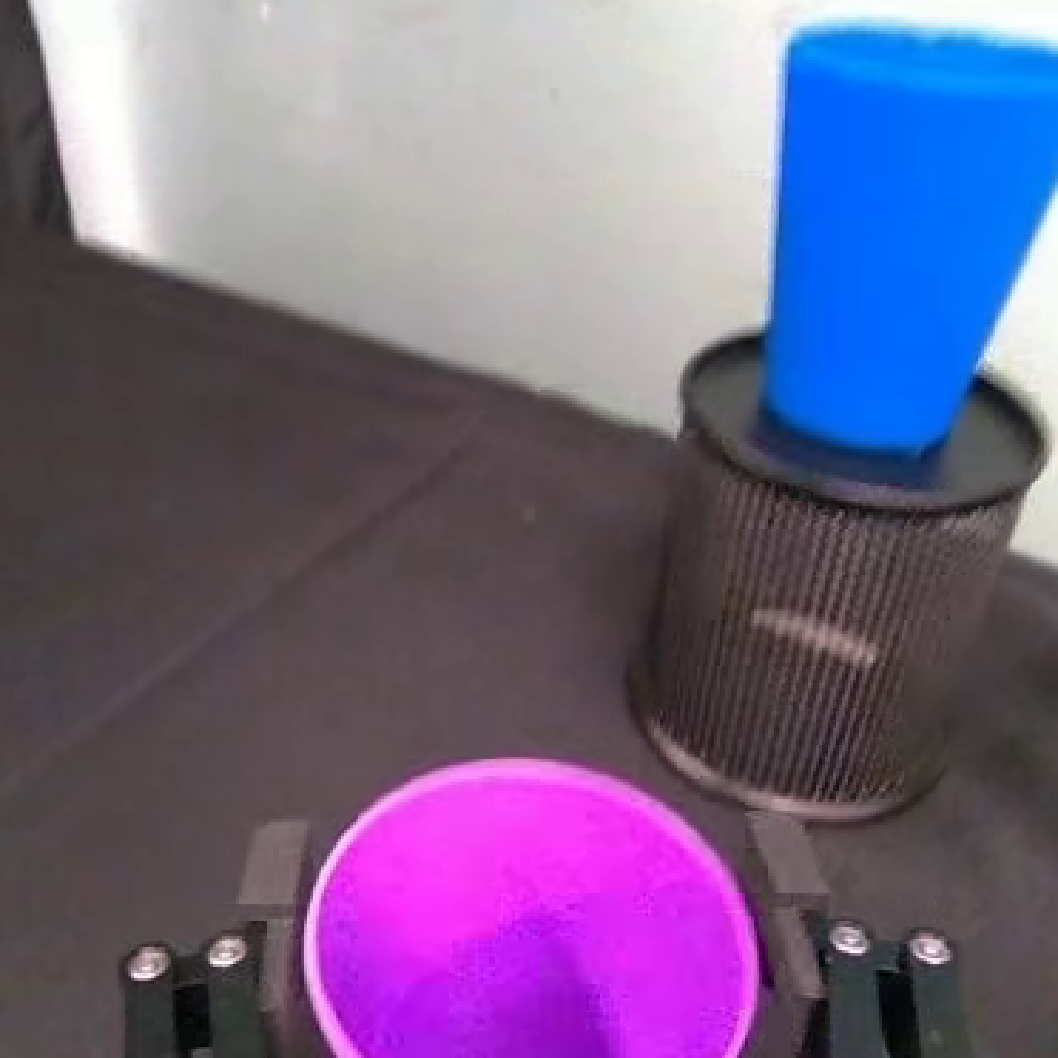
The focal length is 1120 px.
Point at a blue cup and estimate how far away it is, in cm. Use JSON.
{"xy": [925, 140], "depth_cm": 21.0}
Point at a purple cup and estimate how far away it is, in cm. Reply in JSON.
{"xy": [521, 922], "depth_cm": 16.0}
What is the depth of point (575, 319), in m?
0.806
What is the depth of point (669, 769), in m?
0.299
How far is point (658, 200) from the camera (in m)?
0.730
